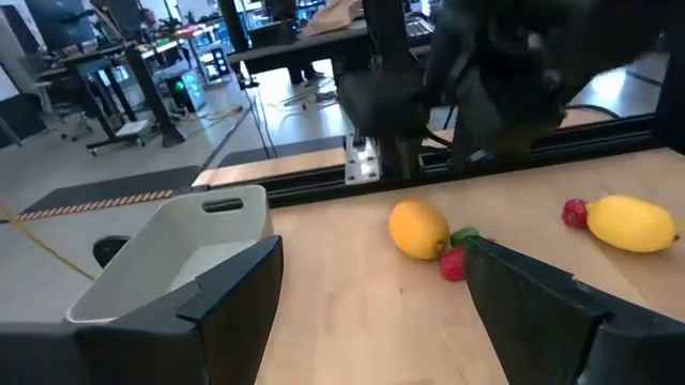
**Swinging the camera left or right: which one points it more away from the lemon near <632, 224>?**
left

**Suppose this picture is shown in a mirrored, selfie-style preview. Does the red berry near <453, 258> appear on the right or left side of the lemon?**
right

**Would turning the camera left swing it away from or toward the red pepper near <574, 215>?**
away from

**If this image were shown on a transparent display and viewed from its front, is the red berry to the right or left of the red pepper near <574, 215>?**
left

